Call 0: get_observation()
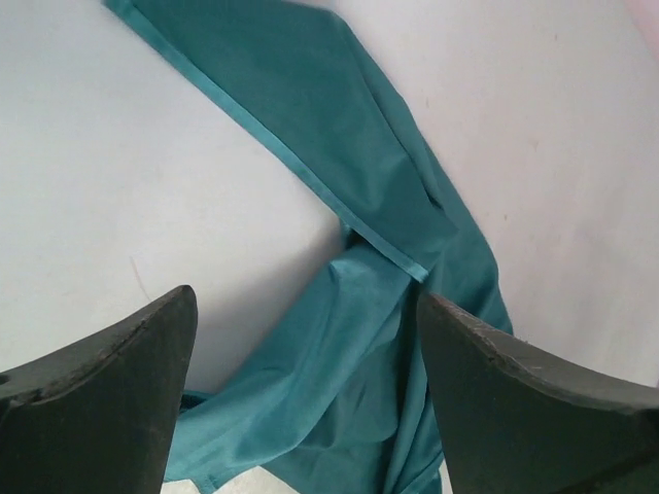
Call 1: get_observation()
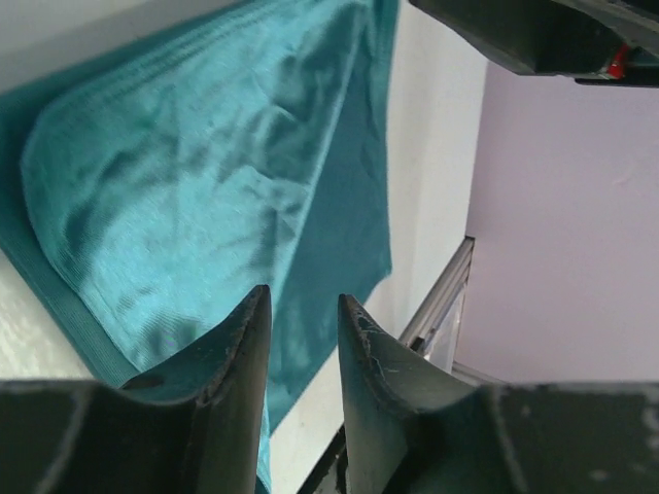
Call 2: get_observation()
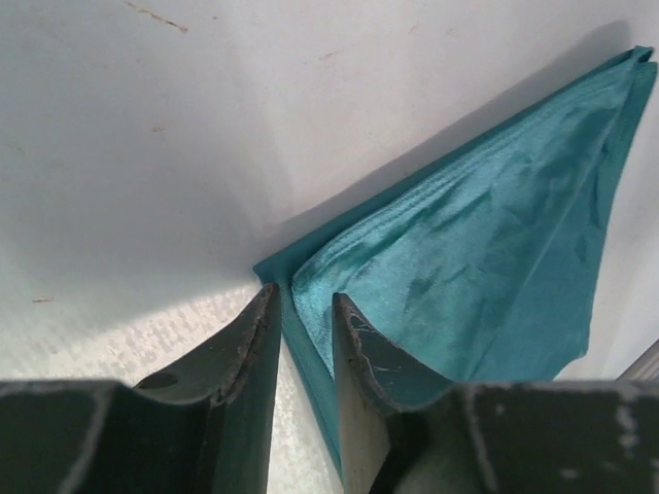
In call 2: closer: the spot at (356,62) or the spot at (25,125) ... The spot at (25,125).
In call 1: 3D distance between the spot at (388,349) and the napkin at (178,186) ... 0.110 m.
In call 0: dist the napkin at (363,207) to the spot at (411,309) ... 0.089 m.
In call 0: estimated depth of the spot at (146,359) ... 0.104 m.
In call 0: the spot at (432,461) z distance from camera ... 0.375 m.
